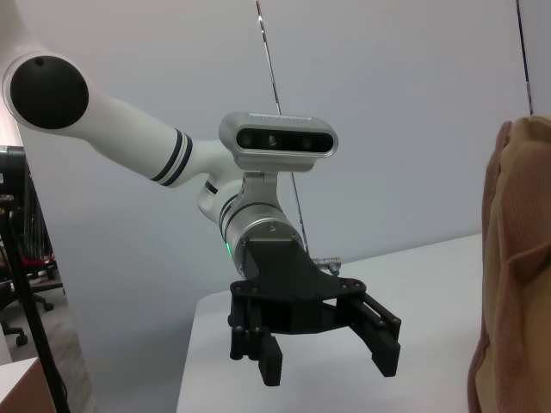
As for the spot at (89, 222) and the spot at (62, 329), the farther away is the spot at (62, 329).
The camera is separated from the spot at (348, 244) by 85.1 centimeters.
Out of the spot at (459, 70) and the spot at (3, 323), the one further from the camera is the spot at (3, 323).
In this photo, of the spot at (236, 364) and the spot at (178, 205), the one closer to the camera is the spot at (236, 364).
